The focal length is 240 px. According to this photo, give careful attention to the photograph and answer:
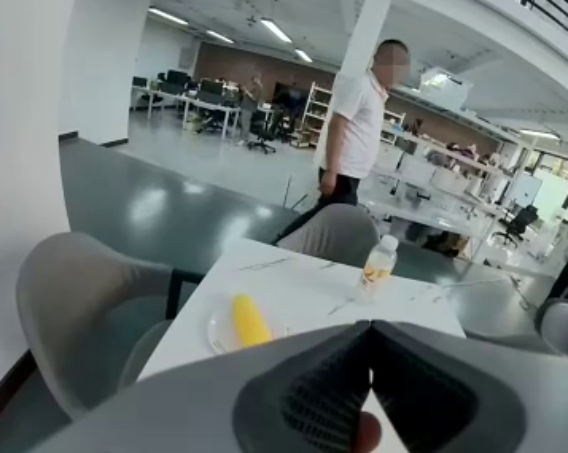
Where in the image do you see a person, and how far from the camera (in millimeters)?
(363, 121), 1175 millimeters

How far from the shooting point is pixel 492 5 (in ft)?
3.484

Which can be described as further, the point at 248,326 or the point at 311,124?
the point at 311,124

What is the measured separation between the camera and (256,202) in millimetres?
2926

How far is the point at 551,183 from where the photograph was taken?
9.687ft

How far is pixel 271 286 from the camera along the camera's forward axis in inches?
24.26

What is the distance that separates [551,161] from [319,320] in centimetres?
611.8

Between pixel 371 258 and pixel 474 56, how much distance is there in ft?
11.998

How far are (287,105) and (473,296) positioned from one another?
506.7 cm

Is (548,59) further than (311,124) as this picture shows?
No

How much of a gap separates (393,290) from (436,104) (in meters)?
2.074

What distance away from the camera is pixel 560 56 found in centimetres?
98.0

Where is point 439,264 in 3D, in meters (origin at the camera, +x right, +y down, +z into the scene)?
(1.764, 0.490, 2.371)

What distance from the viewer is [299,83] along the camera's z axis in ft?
15.713

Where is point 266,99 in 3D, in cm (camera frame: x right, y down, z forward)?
(-52.4, -284.8, 517.3)

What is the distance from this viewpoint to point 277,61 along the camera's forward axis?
4.701 meters

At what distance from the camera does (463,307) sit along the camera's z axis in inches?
69.98

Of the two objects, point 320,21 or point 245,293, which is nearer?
point 245,293
